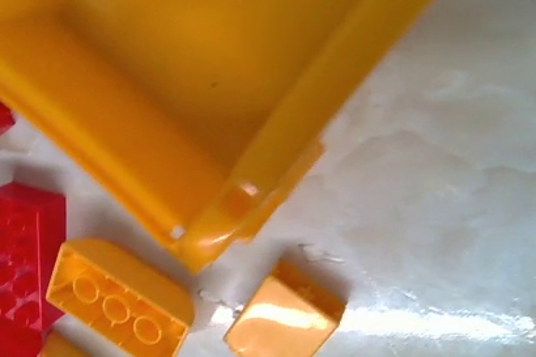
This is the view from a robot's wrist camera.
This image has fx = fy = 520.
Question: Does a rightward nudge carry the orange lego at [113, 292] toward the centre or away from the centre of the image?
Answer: Toward the centre

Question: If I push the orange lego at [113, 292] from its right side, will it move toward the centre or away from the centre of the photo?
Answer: Away from the centre

